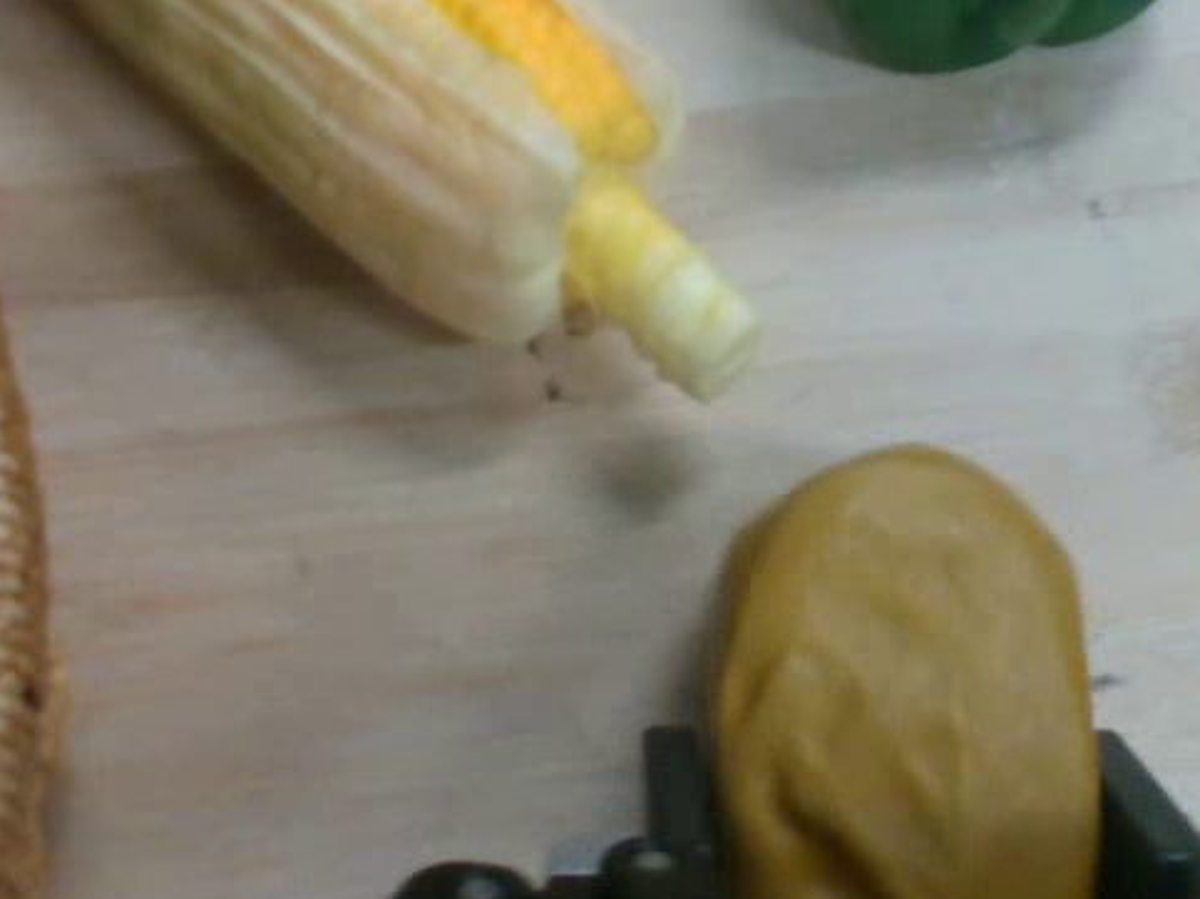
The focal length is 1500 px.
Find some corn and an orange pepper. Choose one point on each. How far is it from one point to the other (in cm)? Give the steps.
Corn: at (393, 112), depth ~ 20.6 cm
Orange pepper: at (908, 728), depth ~ 16.6 cm
Difference across the image ~ 10.1 cm
Depth difference = 20.6 - 16.6 = 4.0 cm
Straight-line distance = sqrt(difference across the image**2 + depth difference**2) = sqrt(10.1**2 + 4.0**2) = 10.9 cm
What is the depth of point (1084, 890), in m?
0.161
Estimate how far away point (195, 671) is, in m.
0.235
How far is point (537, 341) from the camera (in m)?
0.247
